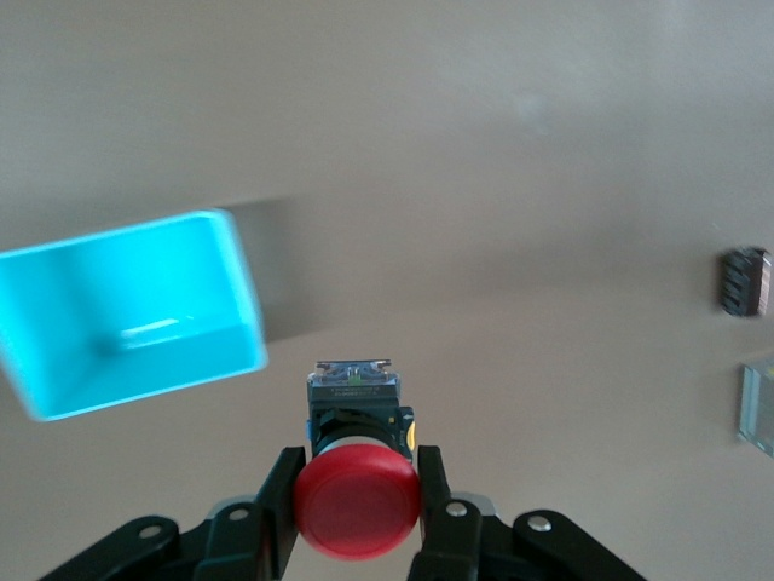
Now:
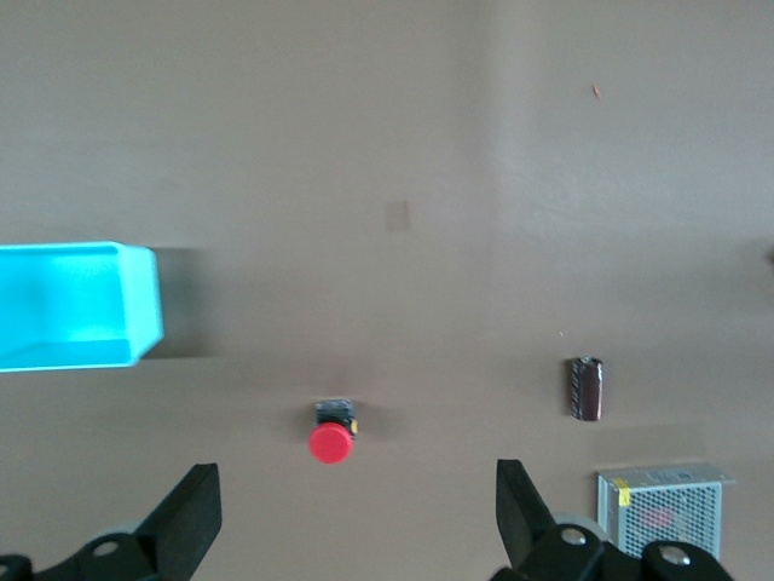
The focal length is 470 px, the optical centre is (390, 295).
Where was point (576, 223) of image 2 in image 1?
[740, 85]
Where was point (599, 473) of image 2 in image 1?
[745, 365]
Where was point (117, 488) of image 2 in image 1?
[238, 493]
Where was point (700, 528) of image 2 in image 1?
out of view
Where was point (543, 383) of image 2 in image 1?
[695, 283]
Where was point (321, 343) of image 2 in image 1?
[453, 285]
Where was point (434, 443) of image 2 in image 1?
[582, 370]
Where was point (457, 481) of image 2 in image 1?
[606, 403]
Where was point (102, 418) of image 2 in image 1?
[203, 424]
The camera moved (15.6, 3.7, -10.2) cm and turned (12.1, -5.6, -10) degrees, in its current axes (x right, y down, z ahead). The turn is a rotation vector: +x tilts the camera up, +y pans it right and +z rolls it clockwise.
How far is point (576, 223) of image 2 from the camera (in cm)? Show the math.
Same point in image 1: (740, 85)
Lens distortion: small
With the camera's turn undone = (740, 85) rotated by (-12.1, 5.6, 10) degrees = (818, 250)
Disparity in x = 818 − 576 = 242 px
Pixels from centre = 818 − 390 = 428 px
Depth = (focal length × move right − pixels from centre × move ahead) / disparity = (470 × 15.6 − 428 × (-10.2)) / 242 = (7332 − (-4365.6)) / 242 = 11697.6 / 242 = 48.3 cm
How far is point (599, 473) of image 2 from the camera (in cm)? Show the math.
Same point in image 1: (745, 365)
Lens distortion: small
With the camera's turn undone = (745, 365) rotated by (-12.1, 5.6, 10) degrees = (824, 560)
Disparity in x = 824 − 599 = 225 px
Pixels from centre = 824 − 390 = 434 px
Depth = (focal length × move right − pixels from centre × move ahead) / disparity = (470 × 15.6 − 434 × (-10.2)) / 225 = (7332 − (-4426.8)) / 225 = 11758.8 / 225 = 52.3 cm
